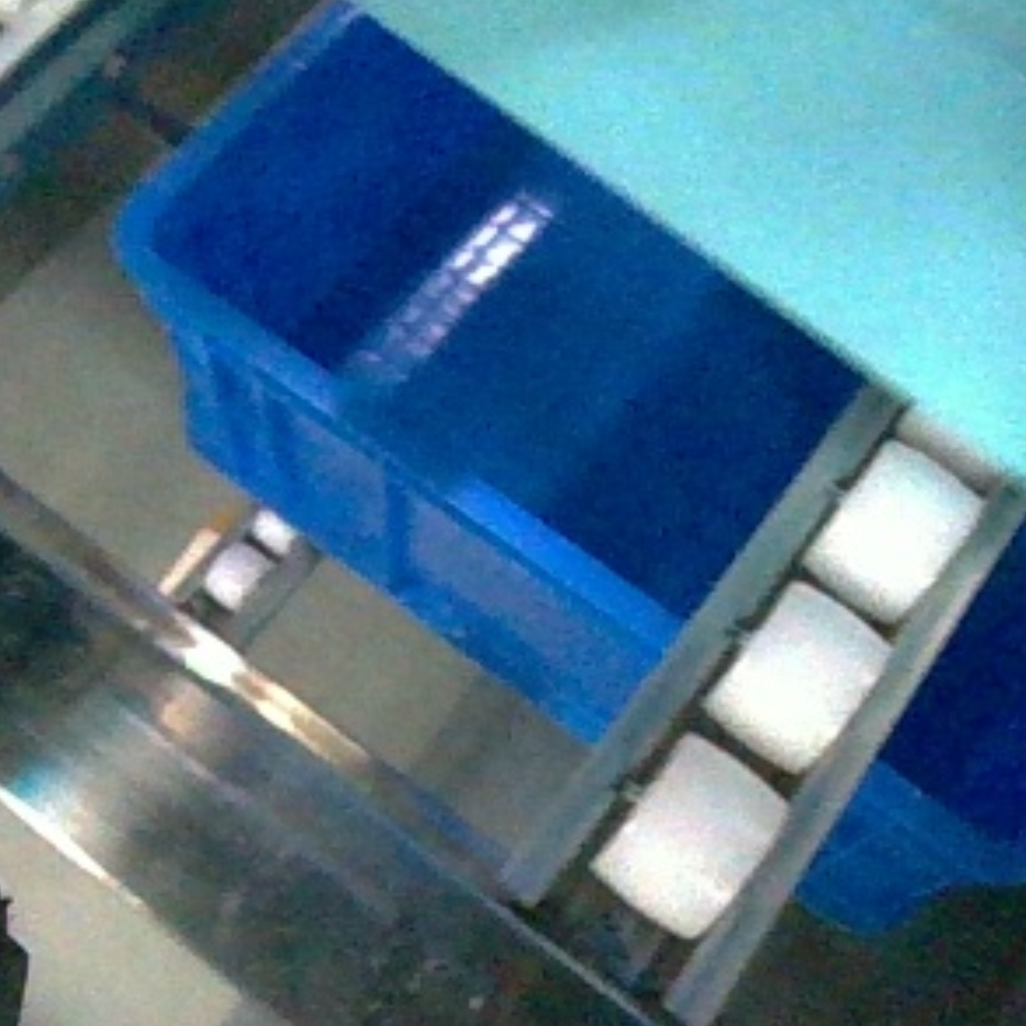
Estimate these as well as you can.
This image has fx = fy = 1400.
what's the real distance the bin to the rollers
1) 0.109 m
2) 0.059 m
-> 1
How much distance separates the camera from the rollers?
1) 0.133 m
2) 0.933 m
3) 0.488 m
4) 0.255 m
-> 4
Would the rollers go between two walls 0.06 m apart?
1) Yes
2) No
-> 1
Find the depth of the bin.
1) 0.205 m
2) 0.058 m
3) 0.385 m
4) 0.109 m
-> 1
